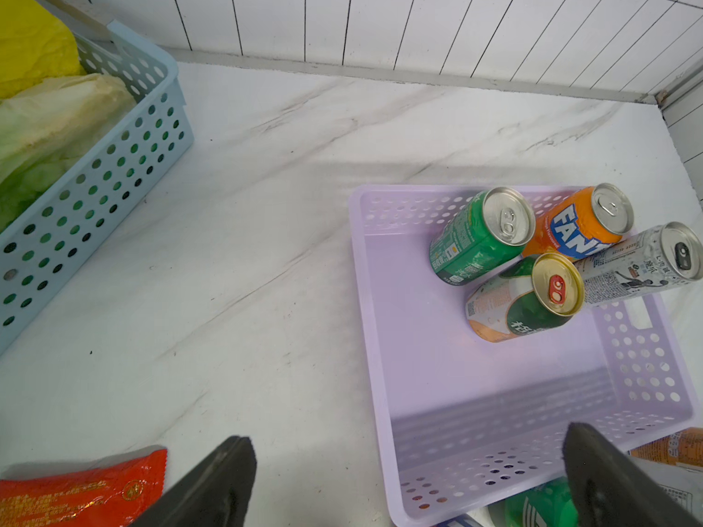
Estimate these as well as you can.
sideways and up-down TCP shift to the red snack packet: 21.9cm left and 14.8cm down
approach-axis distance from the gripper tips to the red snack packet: 6.0cm
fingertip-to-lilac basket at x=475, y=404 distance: 27.1cm
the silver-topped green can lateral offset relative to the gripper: 8.2cm right
